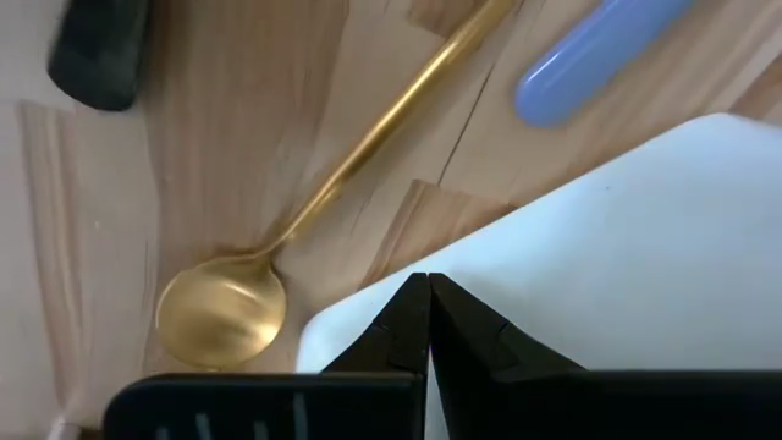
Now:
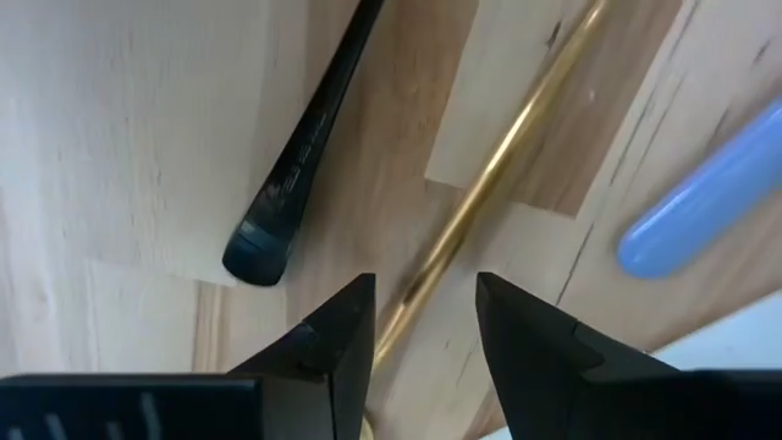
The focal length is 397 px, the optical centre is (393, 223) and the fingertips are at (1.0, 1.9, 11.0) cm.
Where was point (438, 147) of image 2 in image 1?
out of view
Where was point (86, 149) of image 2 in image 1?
out of view
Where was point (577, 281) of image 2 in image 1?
[474, 131]
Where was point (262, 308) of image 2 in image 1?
[115, 139]
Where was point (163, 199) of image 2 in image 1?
out of view
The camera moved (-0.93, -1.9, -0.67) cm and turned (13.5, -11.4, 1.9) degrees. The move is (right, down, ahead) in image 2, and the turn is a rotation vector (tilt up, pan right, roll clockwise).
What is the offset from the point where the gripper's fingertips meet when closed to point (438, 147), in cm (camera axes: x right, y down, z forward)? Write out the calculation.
Same point in image 1: out of view, so can't triangulate
Estimated depth ≈ 10.0 cm
Right of the camera = (x - centre x) * depth / focal length = (438 - 393) * 10.0 / 397 = 1.1 cm
Down from the camera = (y - centre y) * depth / focal length = (147 - 223) * 10.0 / 397 = -1.9 cm
From the fingertips = (right, down, depth) - fingertips = (1.1, -1.9, 10.0) - (1.0, 1.9, 11.0) = (0.1, -3.8, -1.0) cm
Between the fingers? no
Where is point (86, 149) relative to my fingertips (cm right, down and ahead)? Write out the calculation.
Same point in image 1: out of view, so can't triangulate
Estimated depth ≈ 9.8 cm
Right of the camera = (x - centre x) * depth / focal length = (86 - 393) * 9.8 / 397 = -7.6 cm
Down from the camera = (y - centre y) * depth / focal length = (149 - 223) * 9.8 / 397 = -1.8 cm
From the fingertips = (right, down, depth) - fingertips = (-7.6, -1.8, 9.8) - (1.0, 1.9, 11.0) = (-8.6, -3.7, -1.2) cm
Between the fingers? no
